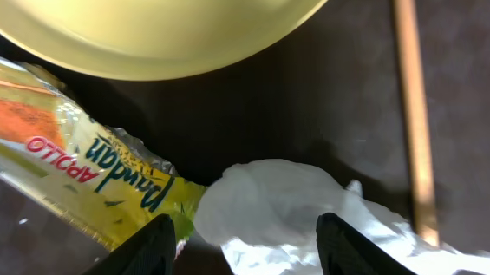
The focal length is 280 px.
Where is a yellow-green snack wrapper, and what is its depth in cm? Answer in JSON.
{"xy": [94, 167], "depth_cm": 12.1}
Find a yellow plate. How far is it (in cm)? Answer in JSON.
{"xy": [155, 16], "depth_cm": 12.2}
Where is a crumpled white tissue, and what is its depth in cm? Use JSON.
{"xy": [277, 206], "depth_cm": 10.2}
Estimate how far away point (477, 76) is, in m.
0.121
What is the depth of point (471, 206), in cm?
12.3
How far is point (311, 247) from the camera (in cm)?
10.4
